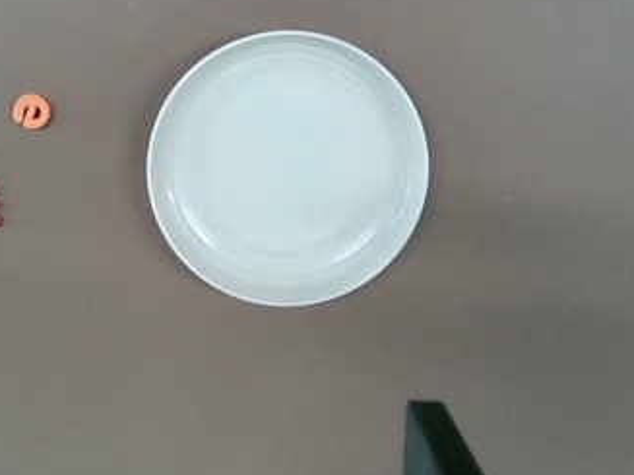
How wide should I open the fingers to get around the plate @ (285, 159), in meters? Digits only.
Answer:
0.197
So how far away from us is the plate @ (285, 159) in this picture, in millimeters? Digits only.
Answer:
547
